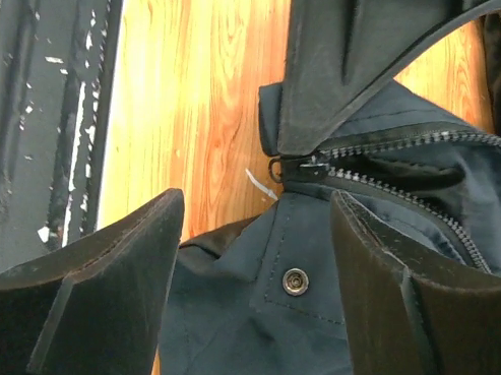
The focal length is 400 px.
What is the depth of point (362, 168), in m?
0.169
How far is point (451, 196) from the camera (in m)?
0.165
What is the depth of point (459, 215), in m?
0.170
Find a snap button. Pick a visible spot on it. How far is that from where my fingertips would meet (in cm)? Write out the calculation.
Where the fingertips would meet: pixel (255, 200), depth ≈ 14.9 cm
Snap button: pixel (297, 283), depth ≈ 17.0 cm
Forward = object depth - fingertip depth = 17.0 - 14.9 = 2.1 cm
Right of the fingertips ≈ 1.7 cm
Down from the fingertips ≈ 3.9 cm
Straight-line distance = sqrt(forward^2 + right^2 + down^2) = sqrt(2.1^2 + 1.7^2 + 3.9^2) = 4.7 cm
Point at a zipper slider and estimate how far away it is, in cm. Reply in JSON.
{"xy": [303, 166], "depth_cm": 16.3}
